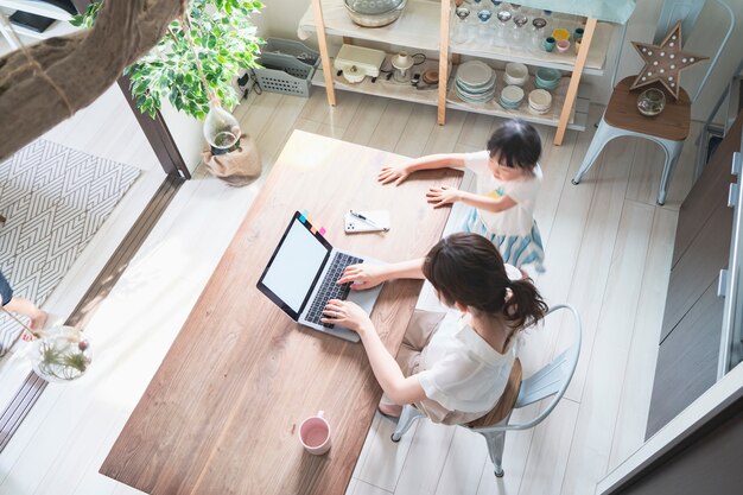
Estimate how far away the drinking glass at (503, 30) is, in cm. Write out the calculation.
Edges: (504, 9), (504, 46)
Real size ≈ 18.2 cm
Size in pixels = 46 − 9 = 37 px
Focal length ≈ 580 px
Distance from the camera = focal length × real size ÷ size in pixels = 580 × 18.2 ÷ 37 = 285.3 cm
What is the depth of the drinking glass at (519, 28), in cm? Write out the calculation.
Edges: (521, 14), (518, 46)
Real size ≈ 15.5 cm
Size in pixels = √((521 − 518)² + (46 − 14)²) = 32 px
Distance from the camera = focal length × real size ÷ size in pixels = 580 × 15.5 ÷ 32 = 280.9 cm
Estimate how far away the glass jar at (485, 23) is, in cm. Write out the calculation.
Edges: (485, 8), (482, 42)
Real size ≈ 16.5 cm
Size in pixels = √((485 − 482)² + (42 − 8)²) = 34 px
Distance from the camera = focal length × real size ÷ size in pixels = 580 × 16.5 ÷ 34 = 281.5 cm
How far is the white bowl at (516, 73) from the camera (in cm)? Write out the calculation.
Edges: (503, 74), (529, 74)
Real size ≈ 13.7 cm
Size in pixels = 529 − 503 = 26 px
Distance from the camera = focal length × real size ÷ size in pixels = 580 × 13.7 ÷ 26 = 305.6 cm
